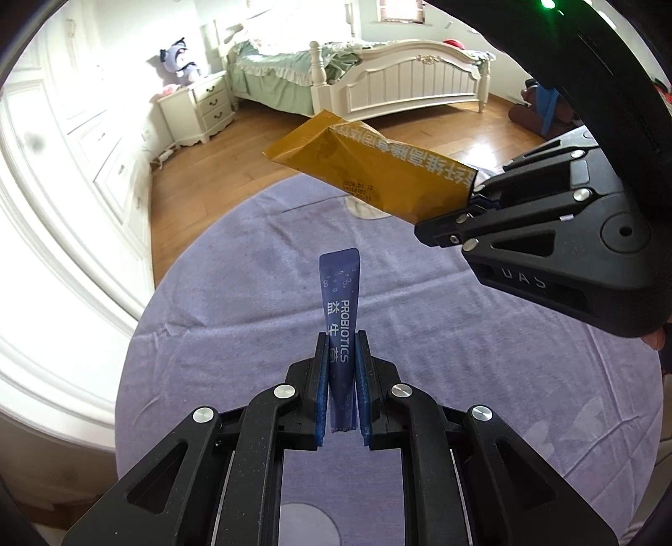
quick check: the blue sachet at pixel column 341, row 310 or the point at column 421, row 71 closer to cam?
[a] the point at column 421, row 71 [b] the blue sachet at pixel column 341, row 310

b

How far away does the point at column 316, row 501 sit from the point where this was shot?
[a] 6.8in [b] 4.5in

b

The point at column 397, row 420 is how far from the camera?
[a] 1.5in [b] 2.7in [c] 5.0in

b

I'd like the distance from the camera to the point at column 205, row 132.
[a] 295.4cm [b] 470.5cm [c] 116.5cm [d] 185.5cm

d

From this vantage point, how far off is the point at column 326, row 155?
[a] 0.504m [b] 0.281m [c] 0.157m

c

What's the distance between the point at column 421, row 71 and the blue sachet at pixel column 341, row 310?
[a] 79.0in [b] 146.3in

a

